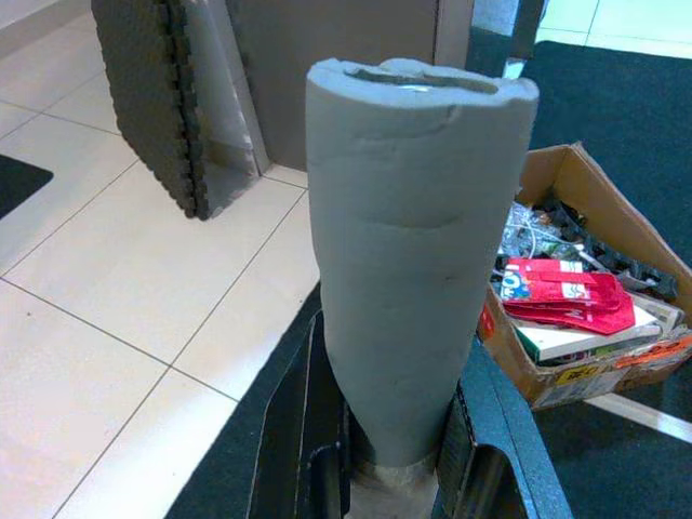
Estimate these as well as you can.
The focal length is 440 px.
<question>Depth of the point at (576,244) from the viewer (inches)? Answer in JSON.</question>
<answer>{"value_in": 34.5}</answer>
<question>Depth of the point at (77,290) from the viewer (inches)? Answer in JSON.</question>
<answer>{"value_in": 41.0}</answer>
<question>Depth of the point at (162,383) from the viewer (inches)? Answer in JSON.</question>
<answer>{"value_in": 34.9}</answer>
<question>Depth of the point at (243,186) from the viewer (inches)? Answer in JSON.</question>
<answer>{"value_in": 47.5}</answer>
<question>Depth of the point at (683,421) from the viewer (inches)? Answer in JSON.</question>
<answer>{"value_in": 29.7}</answer>
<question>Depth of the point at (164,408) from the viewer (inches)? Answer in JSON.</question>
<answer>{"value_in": 33.7}</answer>
